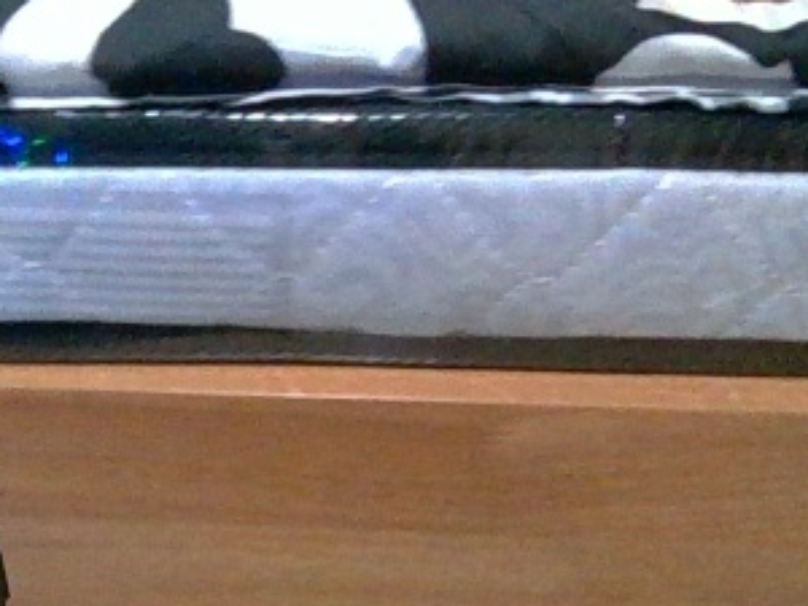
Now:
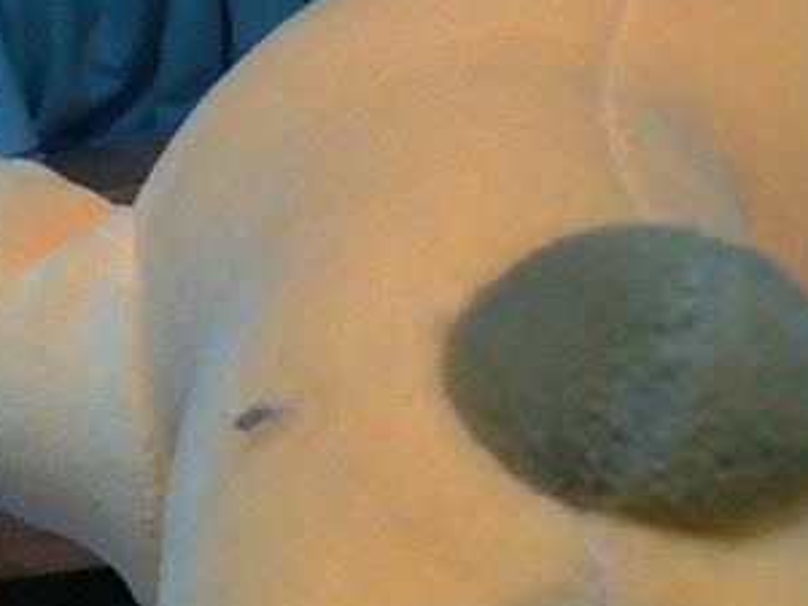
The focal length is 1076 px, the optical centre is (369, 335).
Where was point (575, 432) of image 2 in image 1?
moved
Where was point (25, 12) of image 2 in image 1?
out of view
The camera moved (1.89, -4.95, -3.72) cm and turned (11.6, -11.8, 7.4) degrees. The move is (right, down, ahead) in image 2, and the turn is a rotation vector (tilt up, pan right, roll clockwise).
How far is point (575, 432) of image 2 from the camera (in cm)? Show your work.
Match in image 1: it moved, so can't triangulate
Depth by eye ≈ 6.0 cm
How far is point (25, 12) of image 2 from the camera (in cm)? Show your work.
Match in image 1: out of view, so can't triangulate
Depth by eye ≈ 122.0 cm
